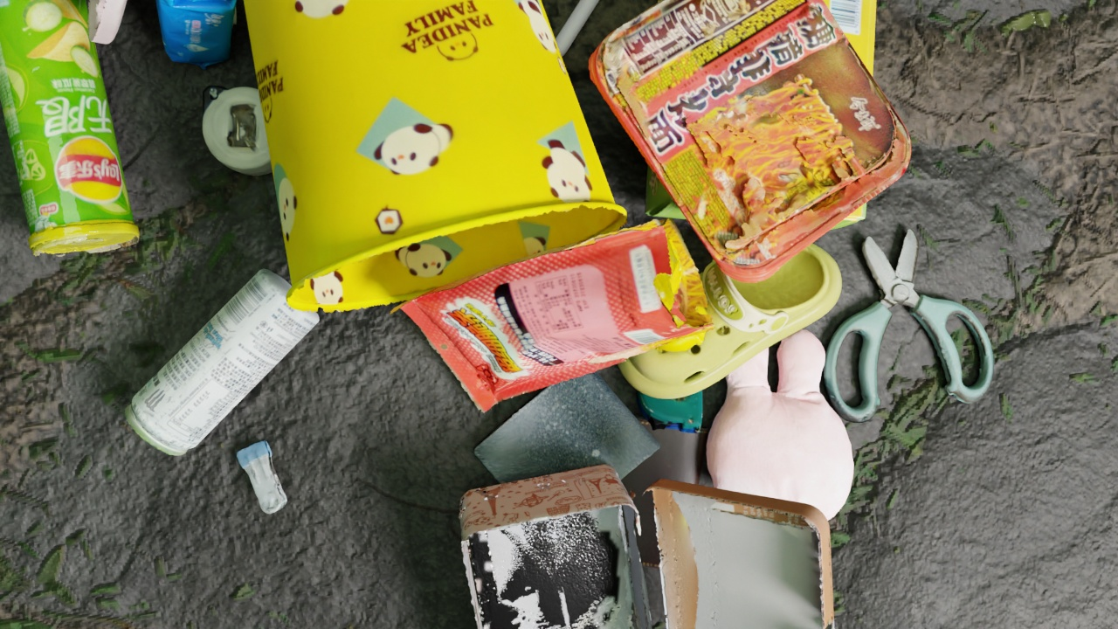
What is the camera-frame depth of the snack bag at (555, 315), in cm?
57.5
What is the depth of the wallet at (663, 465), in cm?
65.6
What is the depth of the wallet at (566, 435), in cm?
64.0
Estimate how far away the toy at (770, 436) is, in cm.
64.8
